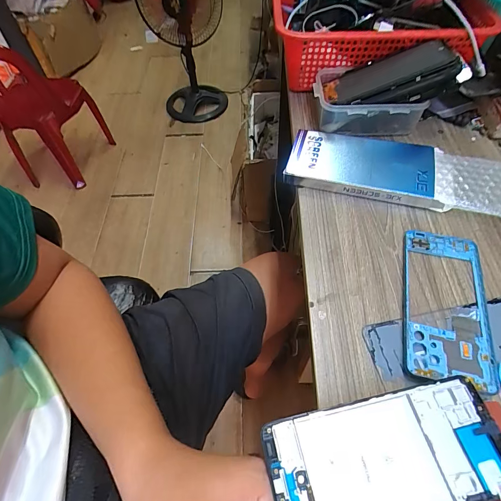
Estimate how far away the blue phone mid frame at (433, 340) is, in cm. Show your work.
Edge pixels: (445, 235), (445, 379)
True span ≈ 13.6 cm
Apparent span = 379 - 235 = 144 px
Focal length ≈ 330 px
Depth = focal length · true span / apparent span = 330 · 13.6 / 144 = 31.2 cm
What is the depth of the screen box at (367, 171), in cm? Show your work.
Edge pixels: (284, 177), (451, 208)
True span ≈ 20.9 cm
Apparent span = √((451 - 284)² + (208 - 177)²) = 170 px
Depth = focal length · true span / apparent span = 330 · 20.9 / 170 = 40.6 cm
